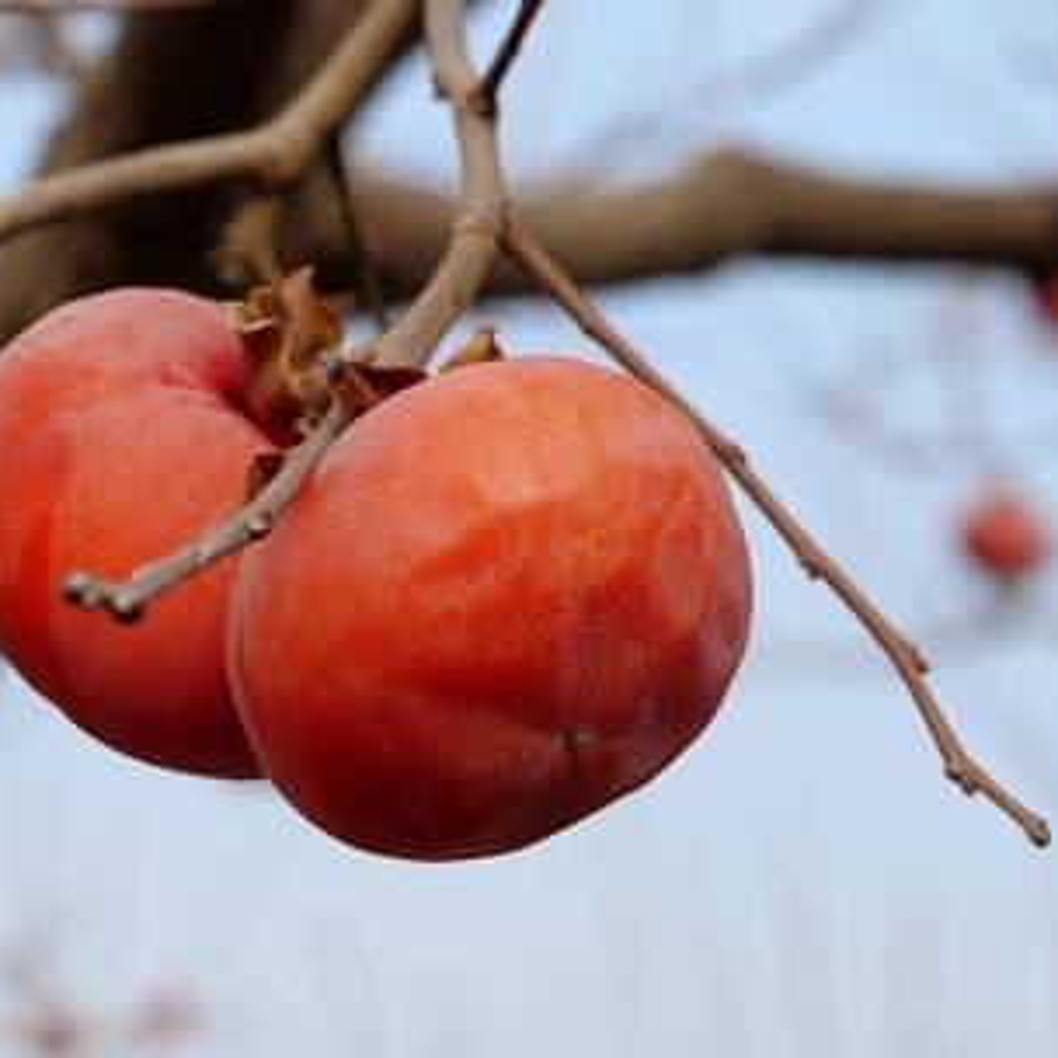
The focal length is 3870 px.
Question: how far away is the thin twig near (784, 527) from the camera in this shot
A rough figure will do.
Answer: 56 cm.

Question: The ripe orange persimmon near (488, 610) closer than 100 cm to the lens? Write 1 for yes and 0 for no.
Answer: 1

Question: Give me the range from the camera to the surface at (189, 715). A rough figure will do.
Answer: 52 cm.

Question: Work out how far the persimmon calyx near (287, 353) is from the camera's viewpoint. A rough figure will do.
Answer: 54 cm.

